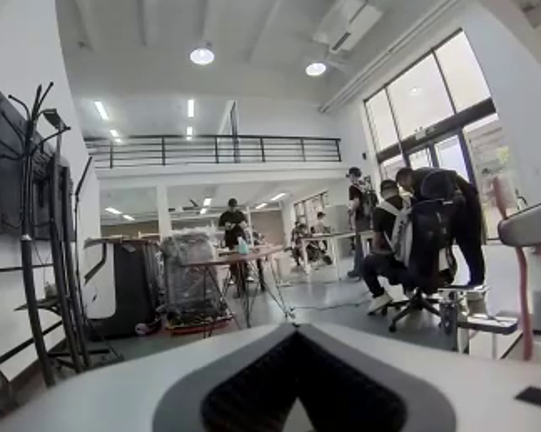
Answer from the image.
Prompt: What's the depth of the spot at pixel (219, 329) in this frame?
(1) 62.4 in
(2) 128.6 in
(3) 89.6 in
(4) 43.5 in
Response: 3

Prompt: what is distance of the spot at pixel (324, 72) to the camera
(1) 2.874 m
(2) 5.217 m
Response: 2

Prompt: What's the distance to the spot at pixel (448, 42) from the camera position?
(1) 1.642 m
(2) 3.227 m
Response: 2

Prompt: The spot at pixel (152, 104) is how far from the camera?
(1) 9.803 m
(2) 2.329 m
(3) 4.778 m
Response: 3

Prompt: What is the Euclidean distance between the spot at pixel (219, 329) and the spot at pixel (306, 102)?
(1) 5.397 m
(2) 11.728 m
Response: 1

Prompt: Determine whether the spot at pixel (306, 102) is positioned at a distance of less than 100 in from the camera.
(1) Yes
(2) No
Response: 2

